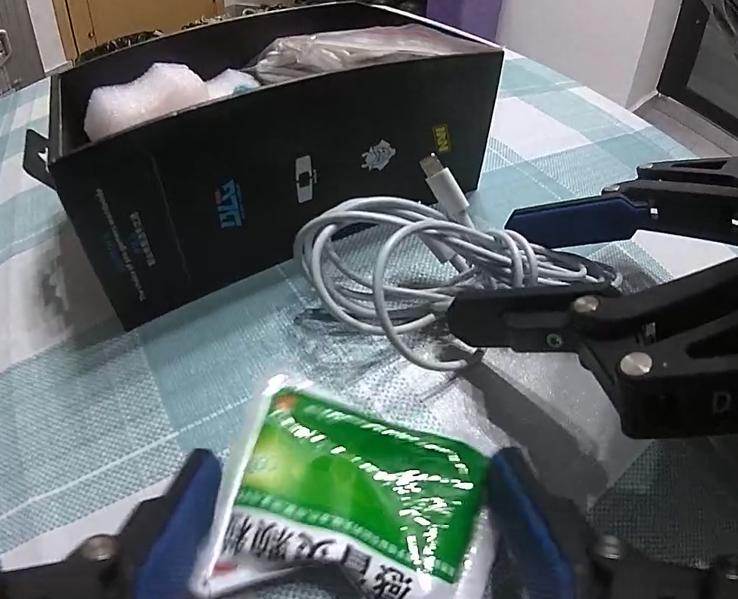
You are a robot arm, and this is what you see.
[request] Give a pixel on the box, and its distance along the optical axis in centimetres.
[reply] [285, 155], 14.8 centimetres
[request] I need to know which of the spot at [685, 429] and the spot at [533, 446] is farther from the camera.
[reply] The spot at [533, 446]
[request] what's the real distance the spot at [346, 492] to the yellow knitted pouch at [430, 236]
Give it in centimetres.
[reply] Not in view
